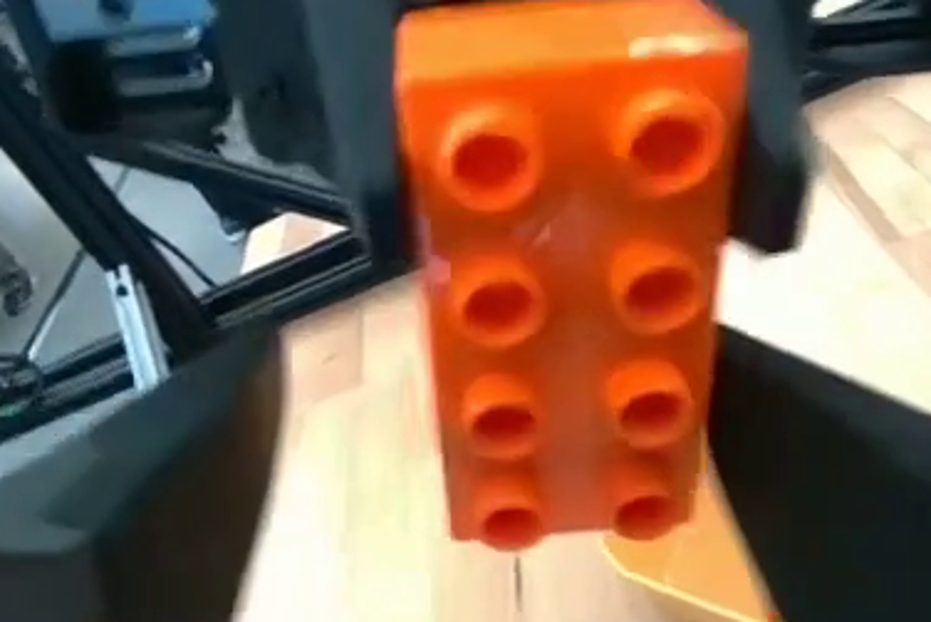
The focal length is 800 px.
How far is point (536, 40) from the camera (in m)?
0.076
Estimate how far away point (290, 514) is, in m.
0.483
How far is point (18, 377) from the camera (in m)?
0.744
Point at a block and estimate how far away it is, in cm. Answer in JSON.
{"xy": [575, 276], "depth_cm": 8.1}
